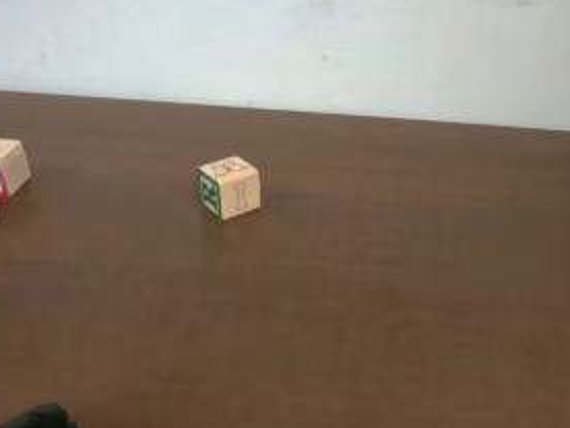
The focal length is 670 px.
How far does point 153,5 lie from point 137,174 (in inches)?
7.02

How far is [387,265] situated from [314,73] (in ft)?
0.846

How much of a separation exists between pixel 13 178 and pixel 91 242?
0.319ft

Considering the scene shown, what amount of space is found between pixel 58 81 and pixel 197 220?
286 millimetres

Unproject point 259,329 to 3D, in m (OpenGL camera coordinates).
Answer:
(-0.012, -0.063, -0.377)

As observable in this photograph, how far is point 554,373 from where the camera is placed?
33.6 cm

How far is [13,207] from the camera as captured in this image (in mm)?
499

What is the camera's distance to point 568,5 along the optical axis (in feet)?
1.770

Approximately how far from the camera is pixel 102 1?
629 mm

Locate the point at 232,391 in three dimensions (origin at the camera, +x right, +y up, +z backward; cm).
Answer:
(-2.4, -8.7, -33.8)

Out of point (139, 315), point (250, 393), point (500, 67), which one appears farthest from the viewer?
point (500, 67)

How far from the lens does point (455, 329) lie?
0.368 m

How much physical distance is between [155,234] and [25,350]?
116mm

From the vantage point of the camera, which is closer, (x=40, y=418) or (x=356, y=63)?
(x=40, y=418)

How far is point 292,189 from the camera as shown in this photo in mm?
511

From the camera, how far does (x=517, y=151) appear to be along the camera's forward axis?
561 mm

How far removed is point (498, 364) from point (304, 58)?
364mm

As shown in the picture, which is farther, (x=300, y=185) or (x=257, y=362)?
(x=300, y=185)

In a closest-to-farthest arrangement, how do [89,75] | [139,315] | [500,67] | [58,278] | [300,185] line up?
[139,315] < [58,278] < [300,185] < [500,67] < [89,75]

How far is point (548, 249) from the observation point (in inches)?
16.99

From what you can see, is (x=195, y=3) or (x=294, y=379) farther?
(x=195, y=3)

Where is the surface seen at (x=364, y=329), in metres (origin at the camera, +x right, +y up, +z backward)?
(0.045, -0.064, -0.372)

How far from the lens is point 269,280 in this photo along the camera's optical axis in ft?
1.366
